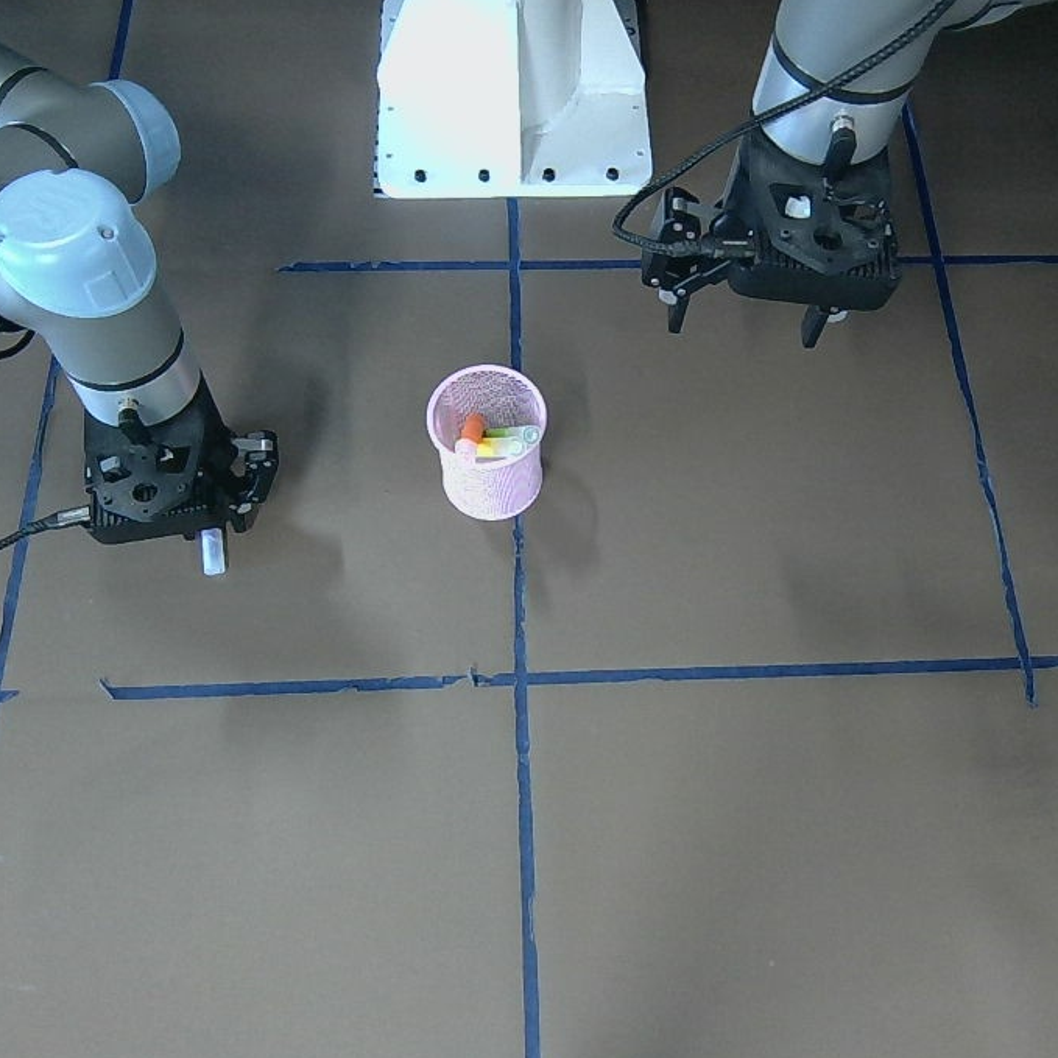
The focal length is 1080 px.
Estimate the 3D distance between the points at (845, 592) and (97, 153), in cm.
62.6
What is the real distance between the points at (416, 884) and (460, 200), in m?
0.627
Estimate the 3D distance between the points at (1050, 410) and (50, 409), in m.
0.872
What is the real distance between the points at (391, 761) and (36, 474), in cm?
38.6
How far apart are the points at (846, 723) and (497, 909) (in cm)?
29.9
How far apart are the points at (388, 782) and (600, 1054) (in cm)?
24.2
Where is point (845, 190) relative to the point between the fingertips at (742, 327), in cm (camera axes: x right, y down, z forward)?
2.9, -3.4, -17.3
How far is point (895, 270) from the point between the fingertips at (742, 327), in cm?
18.3
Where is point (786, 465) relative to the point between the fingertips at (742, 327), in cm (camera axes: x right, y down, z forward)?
6.5, 7.6, 20.1
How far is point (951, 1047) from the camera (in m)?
0.741
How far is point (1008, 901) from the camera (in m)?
0.781
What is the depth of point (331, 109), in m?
1.066
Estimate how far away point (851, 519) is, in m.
0.911
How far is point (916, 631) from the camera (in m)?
0.864
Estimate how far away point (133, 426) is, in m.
0.670
